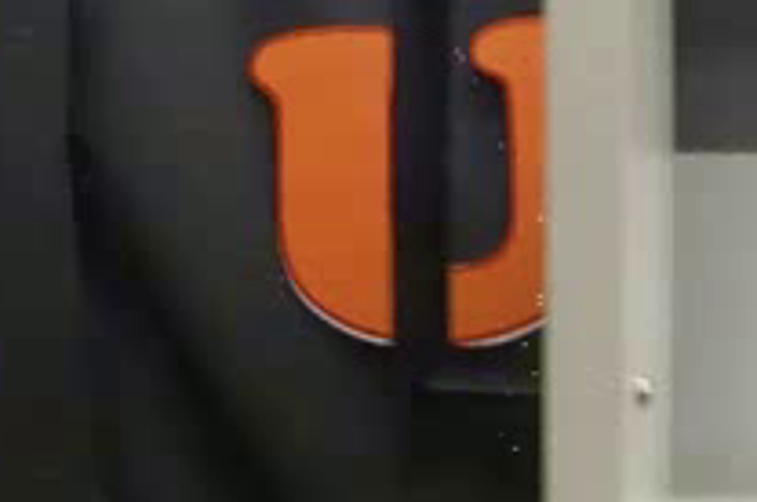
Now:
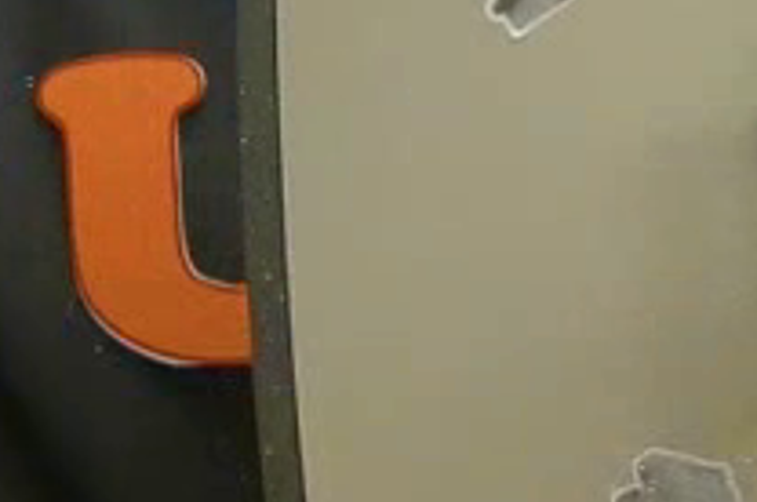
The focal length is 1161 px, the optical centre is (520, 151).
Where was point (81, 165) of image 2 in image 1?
[293, 138]
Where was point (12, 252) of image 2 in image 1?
[217, 225]
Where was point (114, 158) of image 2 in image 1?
[326, 132]
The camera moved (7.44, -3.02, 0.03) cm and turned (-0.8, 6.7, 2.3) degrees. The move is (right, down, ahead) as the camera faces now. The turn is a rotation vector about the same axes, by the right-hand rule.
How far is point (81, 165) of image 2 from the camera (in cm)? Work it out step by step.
Match in image 1: (293, 138)
Lens distortion: too large to triangulate
Depth by eye ≈ 100.4 cm
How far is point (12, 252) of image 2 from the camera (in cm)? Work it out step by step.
Match in image 1: (217, 225)
Lens distortion: too large to triangulate
Depth by eye ≈ 99.5 cm
